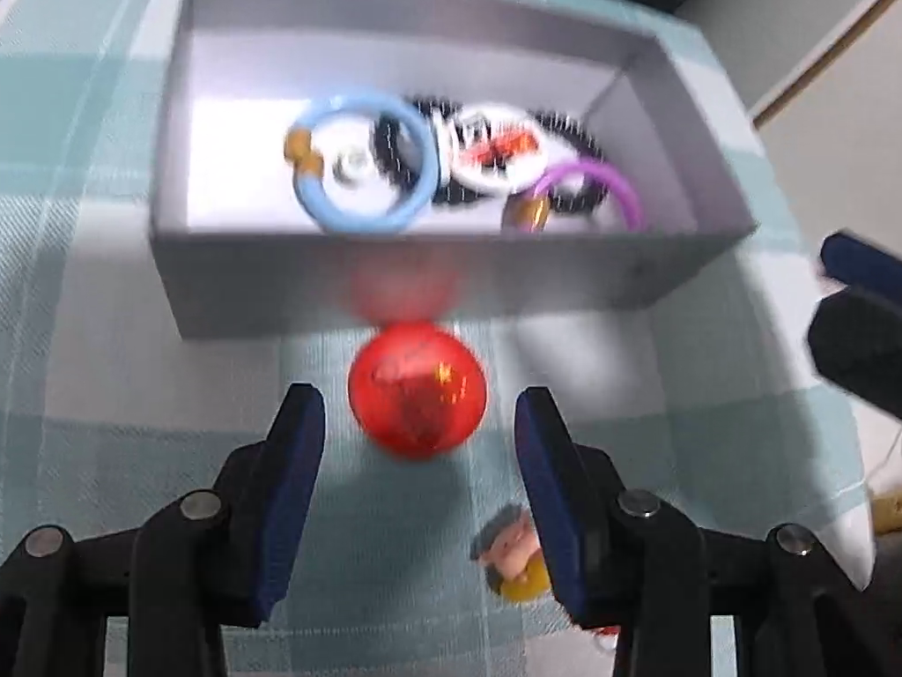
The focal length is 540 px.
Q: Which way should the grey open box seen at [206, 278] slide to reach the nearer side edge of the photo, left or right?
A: left
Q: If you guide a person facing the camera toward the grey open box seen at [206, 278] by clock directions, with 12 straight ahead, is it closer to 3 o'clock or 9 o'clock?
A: 3 o'clock
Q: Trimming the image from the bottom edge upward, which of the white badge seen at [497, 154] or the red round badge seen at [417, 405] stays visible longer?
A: the white badge
